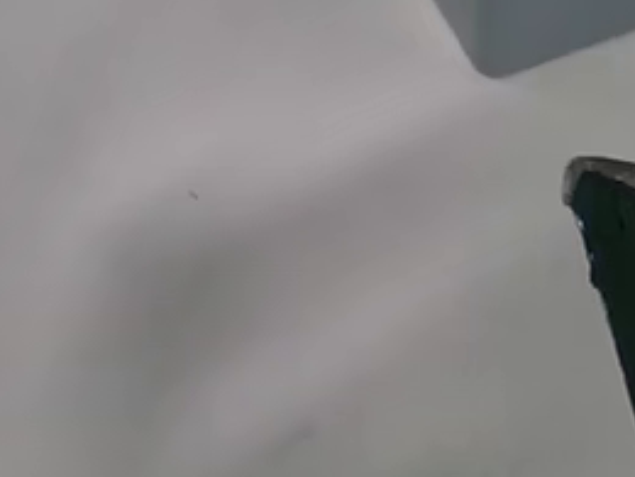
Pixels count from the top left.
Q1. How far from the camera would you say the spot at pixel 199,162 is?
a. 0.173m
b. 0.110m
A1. a

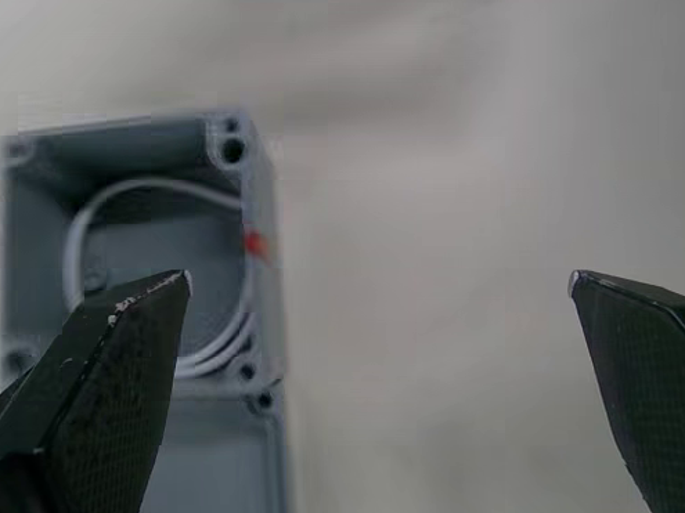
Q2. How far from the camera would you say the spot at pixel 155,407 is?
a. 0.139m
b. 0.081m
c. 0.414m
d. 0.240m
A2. b

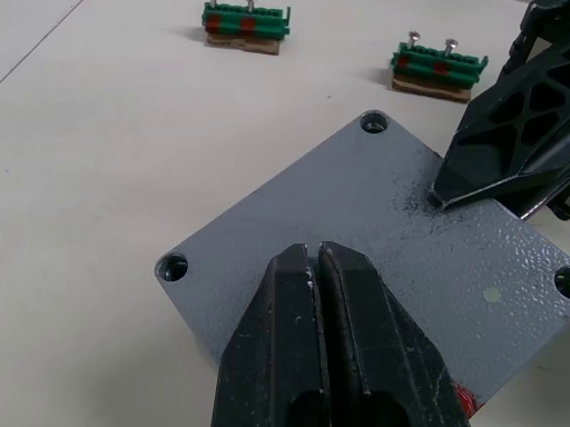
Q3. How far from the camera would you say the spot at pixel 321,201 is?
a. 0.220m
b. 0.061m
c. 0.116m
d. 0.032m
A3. c

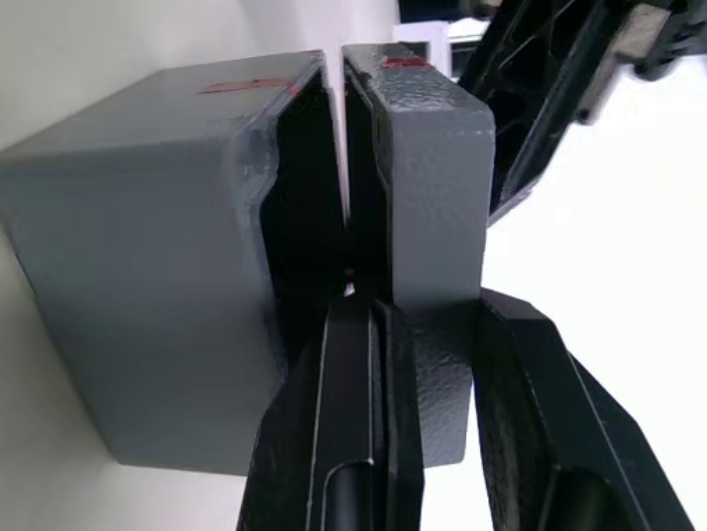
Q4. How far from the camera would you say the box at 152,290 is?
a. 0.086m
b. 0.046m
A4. a

